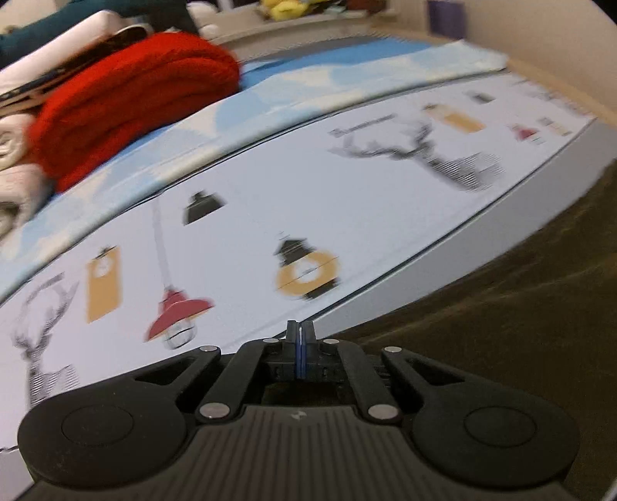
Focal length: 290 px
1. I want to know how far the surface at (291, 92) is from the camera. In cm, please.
56.8cm.
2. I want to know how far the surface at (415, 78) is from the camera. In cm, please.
54.2cm.
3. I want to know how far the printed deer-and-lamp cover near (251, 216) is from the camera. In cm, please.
32.5cm.
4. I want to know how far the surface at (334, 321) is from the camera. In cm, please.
22.1cm.
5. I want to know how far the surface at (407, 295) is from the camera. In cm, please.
22.2cm.
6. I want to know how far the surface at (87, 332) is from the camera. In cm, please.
25.5cm.
